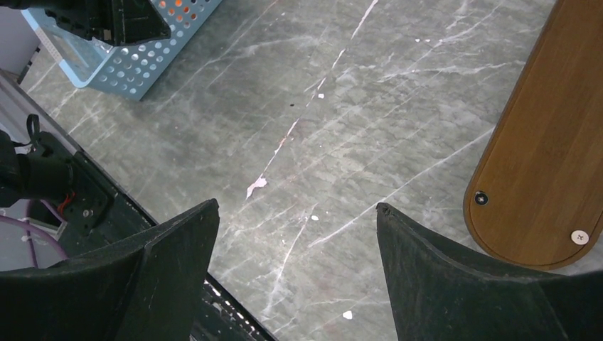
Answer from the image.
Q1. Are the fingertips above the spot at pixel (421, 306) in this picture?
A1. yes

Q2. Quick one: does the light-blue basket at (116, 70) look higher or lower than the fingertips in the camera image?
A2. higher

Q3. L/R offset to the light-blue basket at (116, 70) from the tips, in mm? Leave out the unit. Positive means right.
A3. -239

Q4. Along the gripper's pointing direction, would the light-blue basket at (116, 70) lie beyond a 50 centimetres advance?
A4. no

